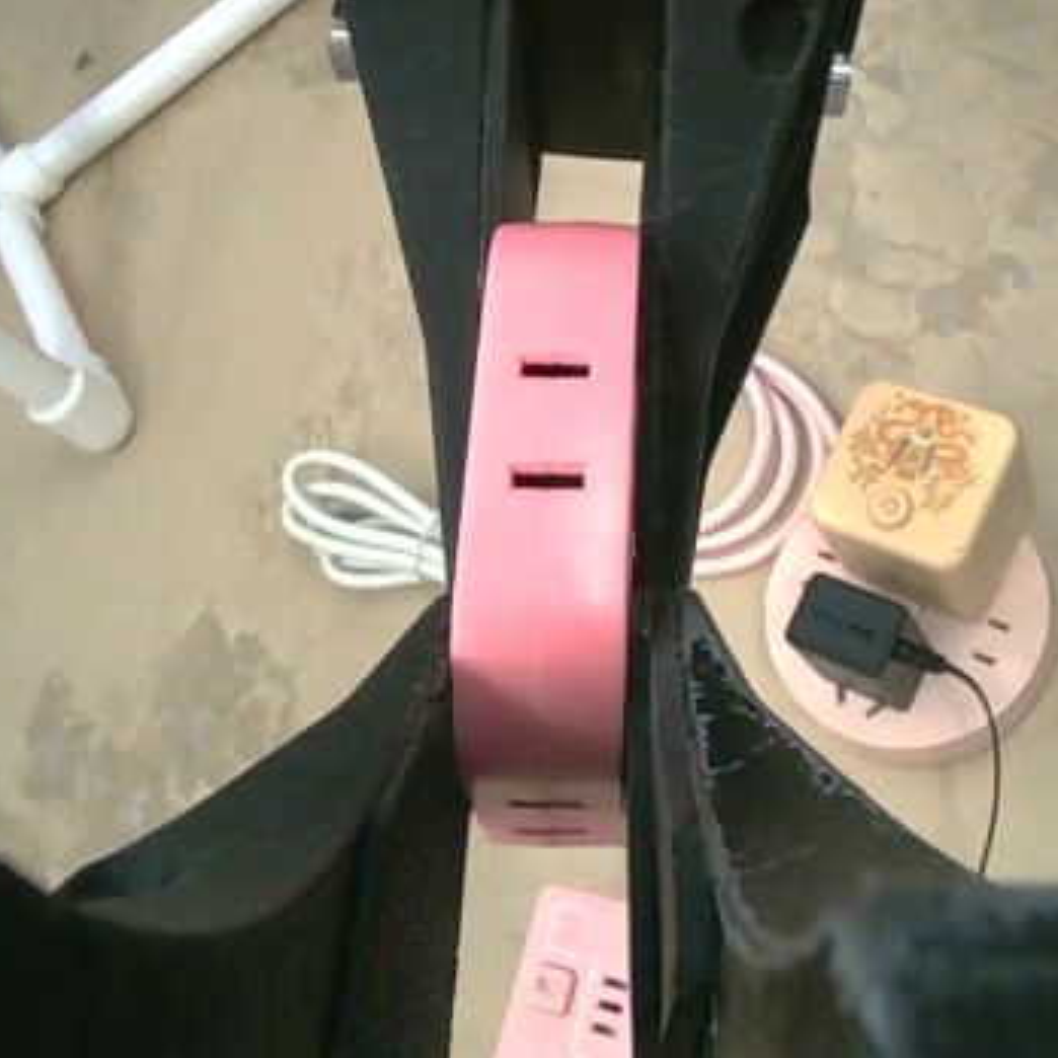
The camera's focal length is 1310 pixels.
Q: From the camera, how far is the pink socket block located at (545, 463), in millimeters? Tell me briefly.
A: Depth: 128 millimeters.
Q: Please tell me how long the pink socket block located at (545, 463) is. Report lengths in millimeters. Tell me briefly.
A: Maybe 65 millimeters.
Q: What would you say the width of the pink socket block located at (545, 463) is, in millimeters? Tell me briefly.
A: Maybe 16 millimeters.
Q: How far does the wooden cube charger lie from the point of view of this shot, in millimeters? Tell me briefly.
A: About 415 millimeters from the camera.
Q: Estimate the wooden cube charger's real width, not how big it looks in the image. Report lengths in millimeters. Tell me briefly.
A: Maybe 69 millimeters.
